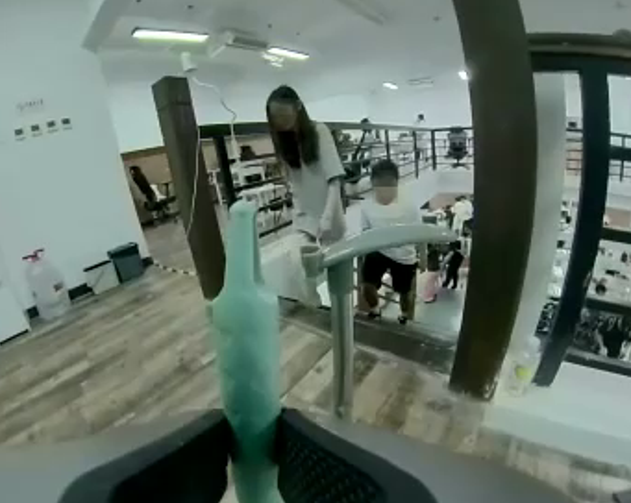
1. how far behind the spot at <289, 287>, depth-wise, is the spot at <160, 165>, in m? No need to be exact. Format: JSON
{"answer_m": 2.7}
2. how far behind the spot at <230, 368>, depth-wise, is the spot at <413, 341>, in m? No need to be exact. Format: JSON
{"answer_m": 1.0}
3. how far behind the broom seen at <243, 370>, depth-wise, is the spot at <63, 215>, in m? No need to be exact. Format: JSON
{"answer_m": 1.7}
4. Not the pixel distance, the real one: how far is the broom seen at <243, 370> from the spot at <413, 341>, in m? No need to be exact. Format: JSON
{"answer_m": 1.2}
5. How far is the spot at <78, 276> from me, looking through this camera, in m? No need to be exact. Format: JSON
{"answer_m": 1.9}
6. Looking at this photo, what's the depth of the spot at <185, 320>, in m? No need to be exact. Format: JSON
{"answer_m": 1.4}
